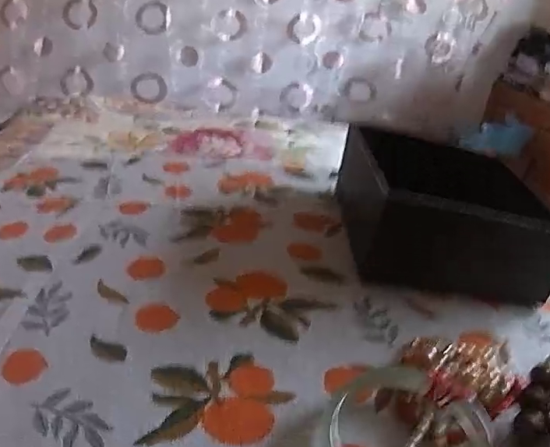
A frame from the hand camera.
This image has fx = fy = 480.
(1) i need the depth for pixel (294, 319)
(in centimeters)
Solution: 22.9
(2) Tell me the distance from the viewpoint to pixel (316, 192). (in centimeters)
Solution: 36.3
(3) I'd like the distance from the camera to pixel (288, 191). (in centimeters)
Solution: 35.8
